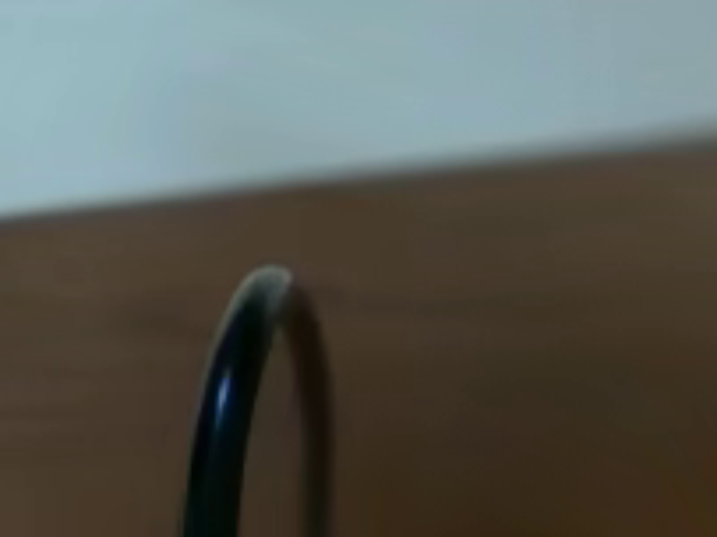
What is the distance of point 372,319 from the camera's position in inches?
23.24

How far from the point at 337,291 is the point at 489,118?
124 mm

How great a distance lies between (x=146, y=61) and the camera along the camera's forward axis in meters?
0.548

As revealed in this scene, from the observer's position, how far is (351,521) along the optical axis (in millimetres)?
514

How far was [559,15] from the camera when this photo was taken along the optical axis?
588 millimetres

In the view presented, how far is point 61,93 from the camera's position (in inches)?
21.65

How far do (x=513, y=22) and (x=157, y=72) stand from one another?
176mm

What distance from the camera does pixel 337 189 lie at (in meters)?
0.646

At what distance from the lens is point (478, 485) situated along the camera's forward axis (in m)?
0.533

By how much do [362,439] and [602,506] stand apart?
11.0cm

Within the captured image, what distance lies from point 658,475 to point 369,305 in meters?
0.160

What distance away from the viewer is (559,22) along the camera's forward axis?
0.592 meters

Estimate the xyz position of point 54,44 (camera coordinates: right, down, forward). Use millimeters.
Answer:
(-143, -105, 529)

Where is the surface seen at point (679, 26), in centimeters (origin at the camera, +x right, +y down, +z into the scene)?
(15.7, -12.0, 61.3)

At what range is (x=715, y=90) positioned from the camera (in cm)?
65.1

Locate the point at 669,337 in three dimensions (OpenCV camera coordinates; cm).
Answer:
(15.1, 3.5, 59.9)
